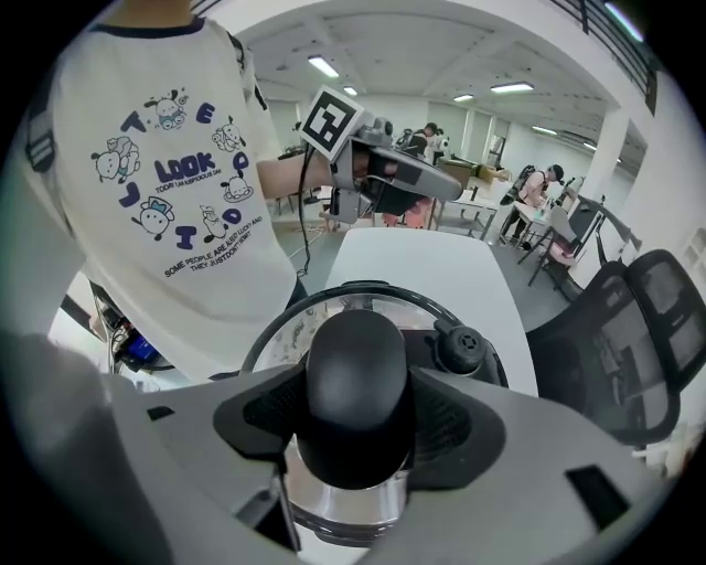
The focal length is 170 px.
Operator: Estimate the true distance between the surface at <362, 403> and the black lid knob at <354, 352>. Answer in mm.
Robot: 30 mm.
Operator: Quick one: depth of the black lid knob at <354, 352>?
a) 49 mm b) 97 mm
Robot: b
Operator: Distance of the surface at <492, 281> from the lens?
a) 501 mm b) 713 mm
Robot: a
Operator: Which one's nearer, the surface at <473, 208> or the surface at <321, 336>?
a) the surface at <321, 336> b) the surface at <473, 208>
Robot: a
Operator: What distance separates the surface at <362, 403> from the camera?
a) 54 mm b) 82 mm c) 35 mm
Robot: b
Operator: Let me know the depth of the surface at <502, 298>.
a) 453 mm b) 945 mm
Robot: a
